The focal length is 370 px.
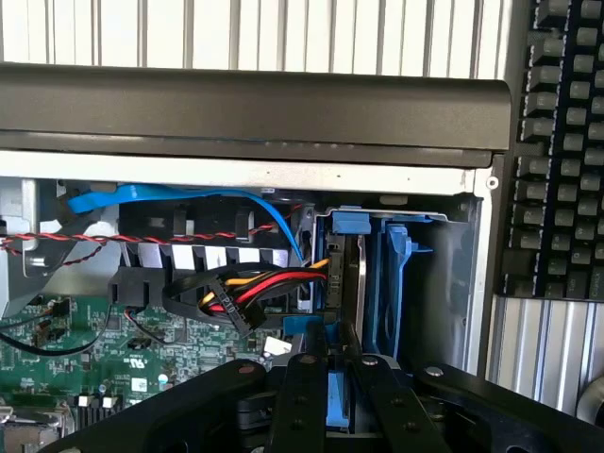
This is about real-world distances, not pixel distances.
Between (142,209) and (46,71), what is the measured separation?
0.09 m

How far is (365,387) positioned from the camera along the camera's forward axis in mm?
91

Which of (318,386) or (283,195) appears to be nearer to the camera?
(318,386)

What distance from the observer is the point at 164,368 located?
1.051ft

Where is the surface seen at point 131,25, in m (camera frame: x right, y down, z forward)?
(-0.146, -0.176, 0.316)

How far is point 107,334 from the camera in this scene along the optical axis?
1.046 feet

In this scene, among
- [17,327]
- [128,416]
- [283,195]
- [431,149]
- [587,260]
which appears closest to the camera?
[128,416]

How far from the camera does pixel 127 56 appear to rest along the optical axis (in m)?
0.32

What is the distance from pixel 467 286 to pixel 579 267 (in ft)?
0.63

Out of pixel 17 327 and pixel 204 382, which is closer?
pixel 204 382

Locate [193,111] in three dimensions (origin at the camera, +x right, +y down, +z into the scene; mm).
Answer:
(-43, -47, 148)

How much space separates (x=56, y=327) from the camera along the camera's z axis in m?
0.32

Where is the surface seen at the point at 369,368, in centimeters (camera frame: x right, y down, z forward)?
(1.9, 3.8, 10.3)

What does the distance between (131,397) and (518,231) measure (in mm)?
354

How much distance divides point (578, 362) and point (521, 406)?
1.079 feet

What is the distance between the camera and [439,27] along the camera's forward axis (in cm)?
31.0

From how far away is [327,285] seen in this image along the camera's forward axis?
0.17 meters

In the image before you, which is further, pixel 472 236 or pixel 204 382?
pixel 472 236

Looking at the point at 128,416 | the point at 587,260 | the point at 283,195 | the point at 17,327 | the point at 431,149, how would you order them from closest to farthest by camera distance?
1. the point at 128,416
2. the point at 431,149
3. the point at 283,195
4. the point at 587,260
5. the point at 17,327

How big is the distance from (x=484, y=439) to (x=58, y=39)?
405mm

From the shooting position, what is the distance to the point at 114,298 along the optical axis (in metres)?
0.24

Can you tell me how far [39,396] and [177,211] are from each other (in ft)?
0.83

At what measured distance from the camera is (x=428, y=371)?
0.343 feet
